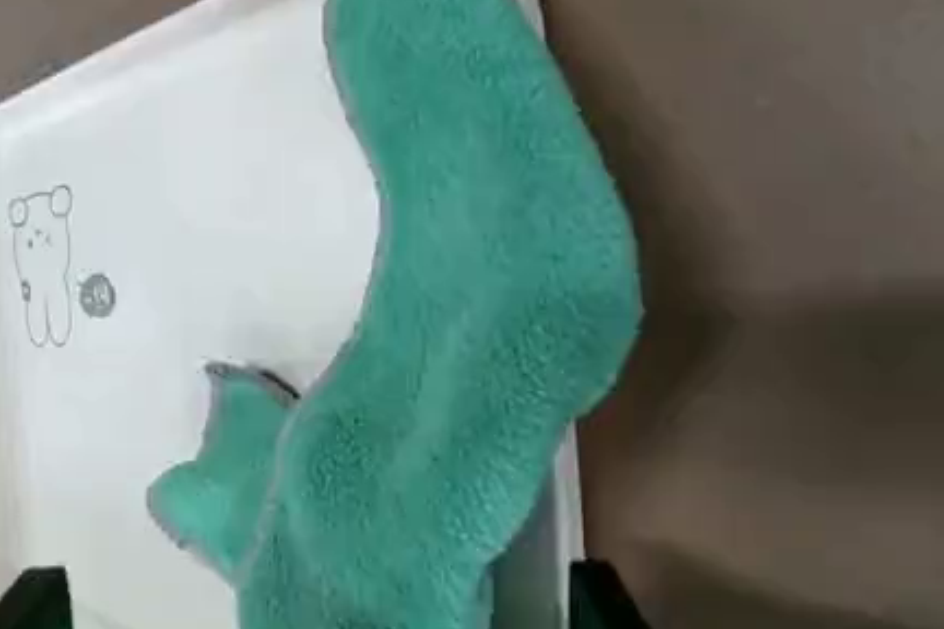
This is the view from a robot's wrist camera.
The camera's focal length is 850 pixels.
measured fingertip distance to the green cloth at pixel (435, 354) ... 4.4 cm.
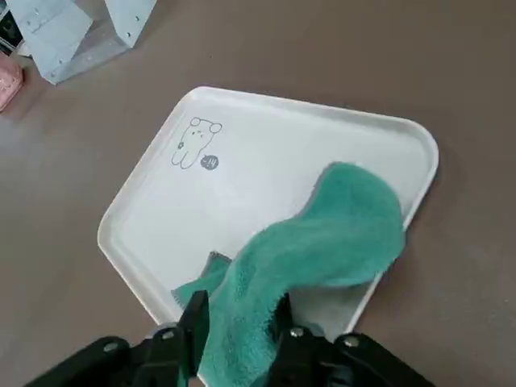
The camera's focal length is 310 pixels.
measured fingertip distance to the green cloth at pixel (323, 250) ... 4.9 cm.
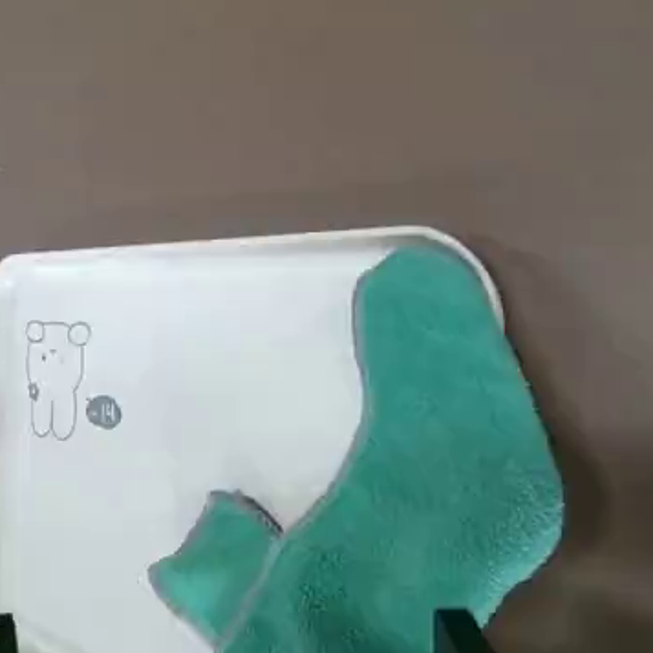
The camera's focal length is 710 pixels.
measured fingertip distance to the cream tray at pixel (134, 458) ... 18.9 cm.
